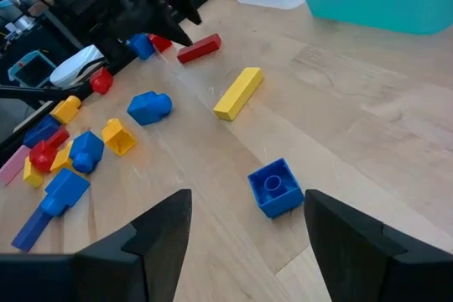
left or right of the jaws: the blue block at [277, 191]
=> right
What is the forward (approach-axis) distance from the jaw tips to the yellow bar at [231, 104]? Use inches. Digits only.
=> 8.1
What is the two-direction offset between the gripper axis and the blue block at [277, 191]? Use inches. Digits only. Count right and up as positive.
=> (1.1, -1.6)
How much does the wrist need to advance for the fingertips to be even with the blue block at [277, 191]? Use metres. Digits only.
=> 0.081
